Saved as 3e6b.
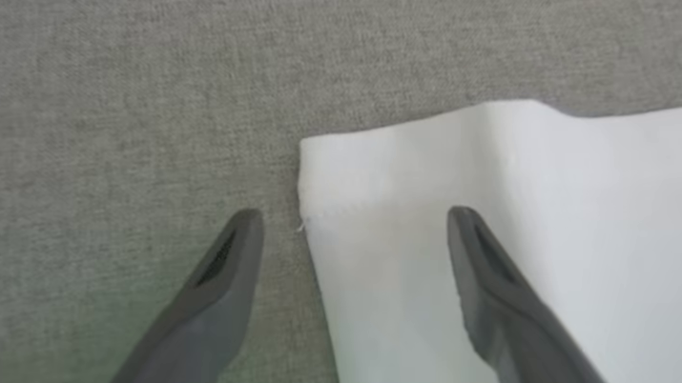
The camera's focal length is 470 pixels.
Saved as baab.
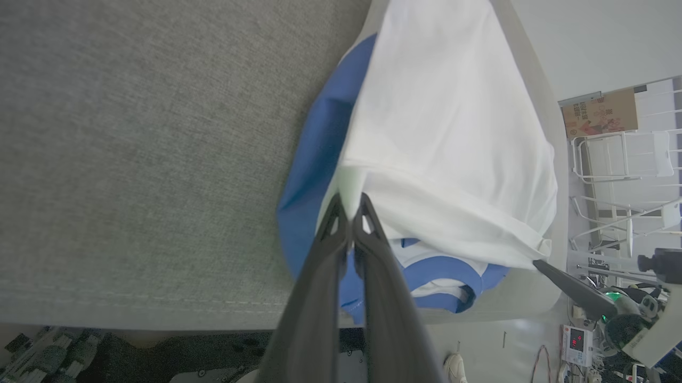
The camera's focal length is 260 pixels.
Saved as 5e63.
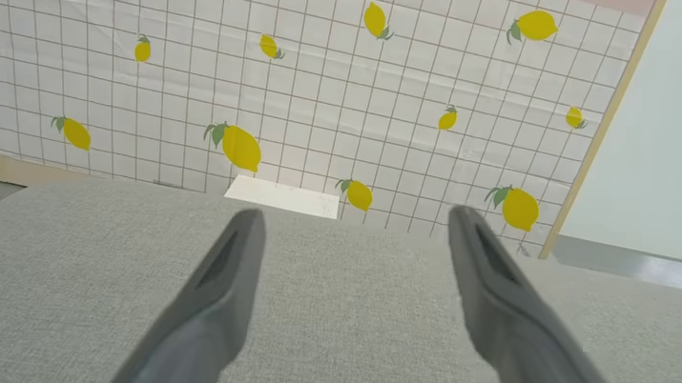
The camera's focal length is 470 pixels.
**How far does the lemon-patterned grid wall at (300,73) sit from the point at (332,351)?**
The distance separating the point at (332,351) and the lemon-patterned grid wall at (300,73) is roughly 0.652 metres.

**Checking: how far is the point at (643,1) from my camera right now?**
The distance from the camera to the point at (643,1) is 0.776 metres.

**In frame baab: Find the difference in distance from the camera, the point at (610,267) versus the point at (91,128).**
Subtracting the depth of the point at (91,128) from that of the point at (610,267) gives 2.130 metres.

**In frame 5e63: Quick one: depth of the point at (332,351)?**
From the look of it, the point at (332,351) is 0.288 metres from the camera.

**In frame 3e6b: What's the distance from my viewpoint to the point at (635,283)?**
From where the picture was taken, the point at (635,283) is about 0.123 metres away.

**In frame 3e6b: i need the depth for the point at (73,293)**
The distance from the camera to the point at (73,293) is 0.104 metres.

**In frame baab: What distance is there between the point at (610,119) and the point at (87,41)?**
The point at (87,41) lies at a distance from the point at (610,119) of about 3.158 metres.

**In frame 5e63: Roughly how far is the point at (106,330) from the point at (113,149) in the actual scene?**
In the real scene, the point at (106,330) and the point at (113,149) are separated by 0.759 metres, point to point.

